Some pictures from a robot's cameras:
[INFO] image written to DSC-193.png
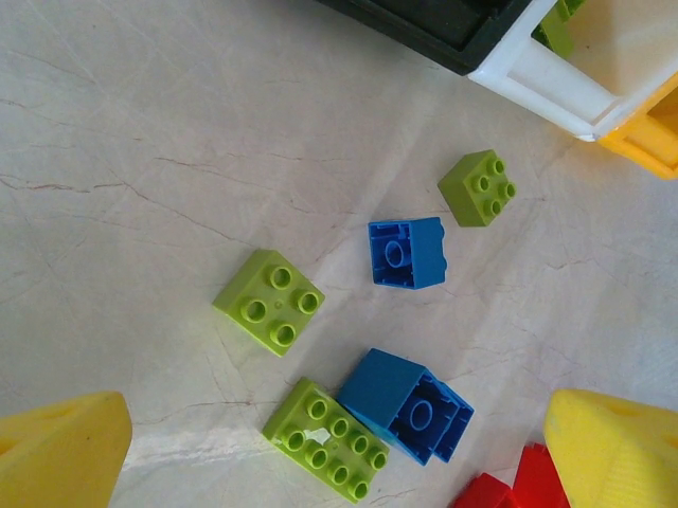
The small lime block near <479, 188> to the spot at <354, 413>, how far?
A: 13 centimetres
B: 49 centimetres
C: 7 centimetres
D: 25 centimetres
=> A
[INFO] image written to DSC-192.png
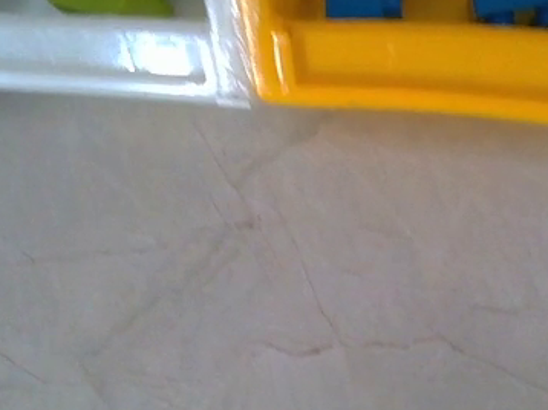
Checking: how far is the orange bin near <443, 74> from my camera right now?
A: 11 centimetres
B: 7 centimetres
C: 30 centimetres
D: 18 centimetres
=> D
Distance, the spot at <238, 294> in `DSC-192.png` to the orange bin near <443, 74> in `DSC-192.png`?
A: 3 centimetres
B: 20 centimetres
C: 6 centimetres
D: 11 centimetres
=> D
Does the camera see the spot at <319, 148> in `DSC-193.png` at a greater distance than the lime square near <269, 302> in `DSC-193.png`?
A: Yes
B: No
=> A
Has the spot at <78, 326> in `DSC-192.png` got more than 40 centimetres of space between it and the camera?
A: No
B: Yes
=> A
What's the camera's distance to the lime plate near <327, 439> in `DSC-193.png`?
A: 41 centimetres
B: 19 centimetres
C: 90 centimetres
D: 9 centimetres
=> B
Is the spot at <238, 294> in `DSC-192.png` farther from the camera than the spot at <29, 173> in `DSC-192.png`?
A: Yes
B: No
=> B
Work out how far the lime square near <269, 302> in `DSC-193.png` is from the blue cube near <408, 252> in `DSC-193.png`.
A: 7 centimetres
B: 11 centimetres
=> A
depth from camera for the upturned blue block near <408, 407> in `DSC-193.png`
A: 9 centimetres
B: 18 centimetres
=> B
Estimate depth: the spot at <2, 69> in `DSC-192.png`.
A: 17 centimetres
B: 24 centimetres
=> B
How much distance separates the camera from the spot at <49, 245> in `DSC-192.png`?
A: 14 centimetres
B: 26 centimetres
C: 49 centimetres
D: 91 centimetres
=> B
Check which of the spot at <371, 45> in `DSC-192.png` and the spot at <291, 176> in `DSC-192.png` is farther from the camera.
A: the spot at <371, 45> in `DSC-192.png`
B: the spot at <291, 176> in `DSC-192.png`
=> B
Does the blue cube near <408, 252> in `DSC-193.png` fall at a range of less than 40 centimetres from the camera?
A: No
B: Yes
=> B
